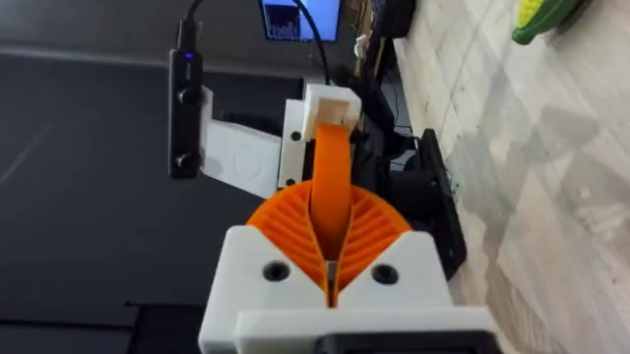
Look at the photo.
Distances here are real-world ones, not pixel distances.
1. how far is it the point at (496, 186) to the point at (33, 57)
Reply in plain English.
Somewhere around 375.6 cm.
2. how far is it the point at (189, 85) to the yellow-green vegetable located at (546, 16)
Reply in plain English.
Somewhere around 28.5 cm.
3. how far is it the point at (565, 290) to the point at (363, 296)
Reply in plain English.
Somewhere around 20.5 cm.
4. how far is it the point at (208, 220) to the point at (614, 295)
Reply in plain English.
Somewhere around 223.0 cm.
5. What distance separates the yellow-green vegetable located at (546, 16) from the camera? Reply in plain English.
Maybe 24.1 cm.
